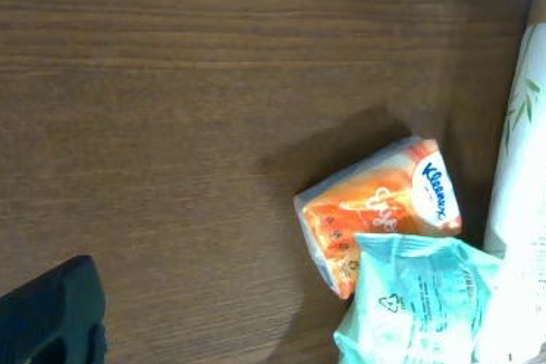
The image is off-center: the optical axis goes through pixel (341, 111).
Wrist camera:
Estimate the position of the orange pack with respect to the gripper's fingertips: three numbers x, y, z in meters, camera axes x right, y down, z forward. (0.024, 0.006, 0.131)
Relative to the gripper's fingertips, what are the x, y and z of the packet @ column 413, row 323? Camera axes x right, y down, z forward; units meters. (0.033, 0.061, 0.118)
